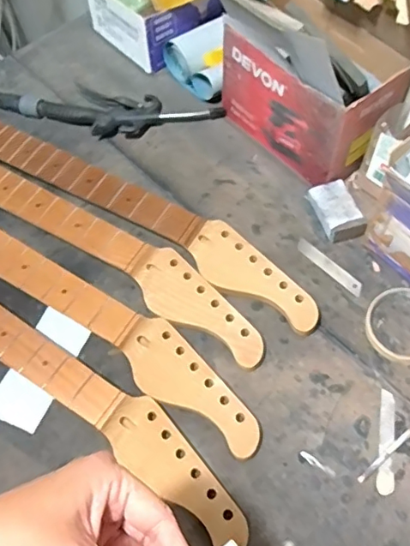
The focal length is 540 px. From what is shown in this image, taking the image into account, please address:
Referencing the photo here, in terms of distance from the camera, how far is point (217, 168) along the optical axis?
2.339 feet

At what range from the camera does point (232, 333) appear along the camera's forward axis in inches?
23.18

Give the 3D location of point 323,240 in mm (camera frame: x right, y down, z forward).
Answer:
(144, -40, 647)

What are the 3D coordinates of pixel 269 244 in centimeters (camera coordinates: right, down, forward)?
(8.0, -3.5, 65.7)

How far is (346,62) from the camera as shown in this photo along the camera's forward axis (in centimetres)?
54.1

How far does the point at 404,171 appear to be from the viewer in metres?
0.55

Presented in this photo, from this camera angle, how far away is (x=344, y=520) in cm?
50.8

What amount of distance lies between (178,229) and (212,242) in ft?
0.14

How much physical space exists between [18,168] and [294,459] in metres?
0.49

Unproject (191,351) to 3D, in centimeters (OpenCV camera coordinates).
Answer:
(-1.4, 8.6, 58.6)

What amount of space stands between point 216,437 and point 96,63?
0.58 m

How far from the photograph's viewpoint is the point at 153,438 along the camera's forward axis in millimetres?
542

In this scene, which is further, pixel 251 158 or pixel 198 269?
pixel 251 158

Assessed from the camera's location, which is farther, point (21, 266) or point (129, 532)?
point (21, 266)

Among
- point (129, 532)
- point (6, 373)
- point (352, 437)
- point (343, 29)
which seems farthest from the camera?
point (343, 29)

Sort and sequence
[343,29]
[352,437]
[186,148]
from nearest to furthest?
[352,437]
[343,29]
[186,148]

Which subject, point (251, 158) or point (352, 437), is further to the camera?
point (251, 158)

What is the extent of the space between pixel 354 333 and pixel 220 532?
25.0 cm

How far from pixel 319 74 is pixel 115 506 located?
44.2 centimetres

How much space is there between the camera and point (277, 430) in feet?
1.81

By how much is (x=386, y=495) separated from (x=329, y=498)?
0.177ft

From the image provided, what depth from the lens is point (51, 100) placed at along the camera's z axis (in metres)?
0.78

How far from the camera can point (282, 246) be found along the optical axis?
652 mm
